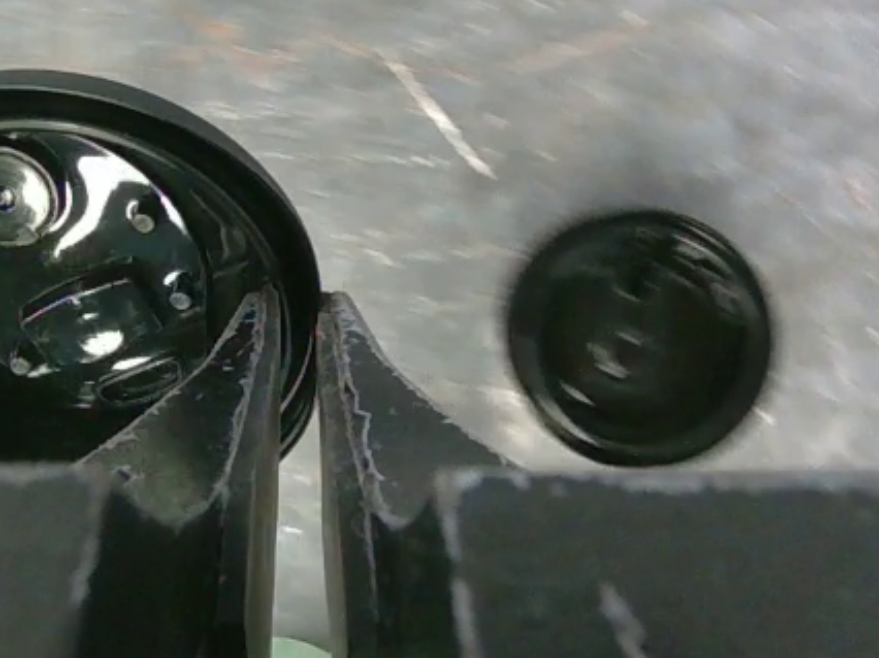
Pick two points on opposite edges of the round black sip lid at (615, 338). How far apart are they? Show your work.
Real size ≈ 8.7 cm
Endpoints: (508, 338), (770, 338)
Apparent size = 770 − 508 = 262 px
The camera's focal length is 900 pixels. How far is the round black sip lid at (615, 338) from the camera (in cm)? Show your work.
Distance = focal length × real size ÷ apparent size = 900 × 8.7 ÷ 262 = 29.9 cm
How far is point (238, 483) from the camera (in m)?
0.08
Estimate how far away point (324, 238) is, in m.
0.39
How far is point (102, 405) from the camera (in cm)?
17.3
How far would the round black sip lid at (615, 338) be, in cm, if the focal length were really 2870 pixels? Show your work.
Distance = focal length × real size ÷ apparent size = 2870 × 8.7 ÷ 262 = 95.3 cm
